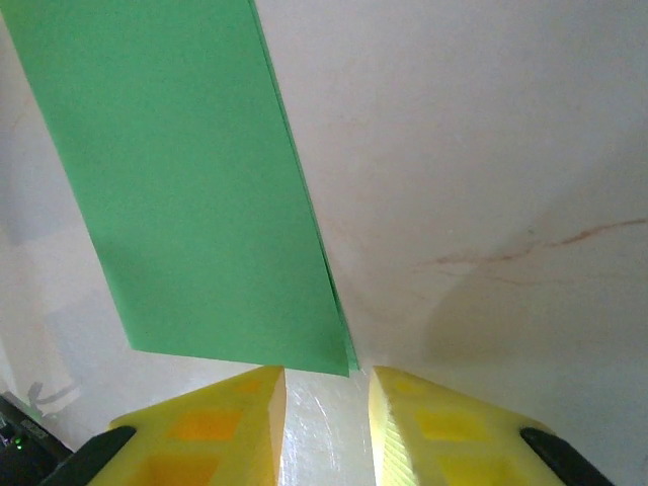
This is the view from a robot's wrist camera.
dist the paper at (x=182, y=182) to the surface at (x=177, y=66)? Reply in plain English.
Somewhere around 0.030 metres.
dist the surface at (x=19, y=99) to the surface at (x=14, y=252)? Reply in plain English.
Somewhere around 0.105 metres.
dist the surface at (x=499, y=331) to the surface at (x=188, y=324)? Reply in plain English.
Somewhere around 0.101 metres.
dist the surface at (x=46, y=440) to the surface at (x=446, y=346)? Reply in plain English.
Somewhere around 0.402 metres.
